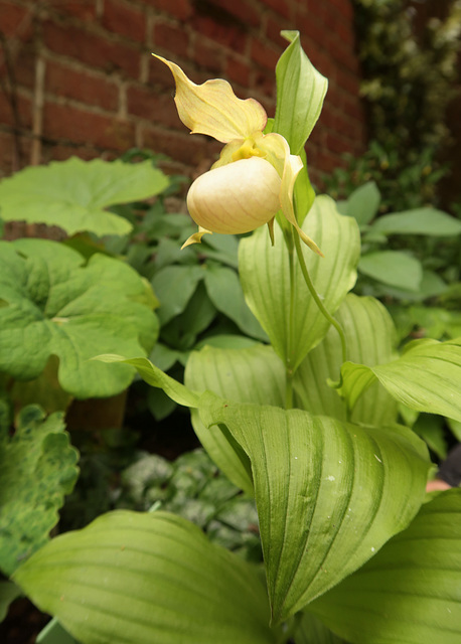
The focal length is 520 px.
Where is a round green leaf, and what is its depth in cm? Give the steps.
Position in the image: (147, 584)
Endpoints: (22, 566), (266, 602)
Apparent span = √((266 − 22)² + (602 − 566)²) = 247 px
Real span ≈ 13.7 cm
Distance from the camera = focal length × real span / apparent span = 520 × 13.7 / 247 = 28.8 cm
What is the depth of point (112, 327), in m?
0.415
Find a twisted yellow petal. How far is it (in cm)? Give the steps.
Position in the image: (214, 108)
Endpoints: (152, 54), (260, 131)
Apparent span = √((260 − 152)² + (131 − 54)²) = 133 px
Real span ≈ 7.2 cm
Distance from the camera = focal length × real span / apparent span = 520 × 7.2 / 133 = 28.2 cm
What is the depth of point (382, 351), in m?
0.401
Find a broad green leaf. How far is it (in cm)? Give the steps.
Position in the image: (322, 492)
Endpoints: (274, 408), (360, 565)
Apparent span = √((360 − 274)² + (565 − 408)²) = 179 px
Real span ≈ 8.8 cm
Distance from the camera = focal length × real span / apparent span = 520 × 8.8 / 179 = 25.6 cm
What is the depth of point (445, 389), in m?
0.260
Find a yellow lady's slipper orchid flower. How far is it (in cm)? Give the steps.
Position in the image: (240, 161)
Endpoints: (155, 54), (272, 235)
Apparent span = √((272 − 155)² + (235 − 54)²) = 216 px
Real span ≈ 11.4 cm
Distance from the camera = focal length × real span / apparent span = 520 × 11.4 / 216 = 27.4 cm
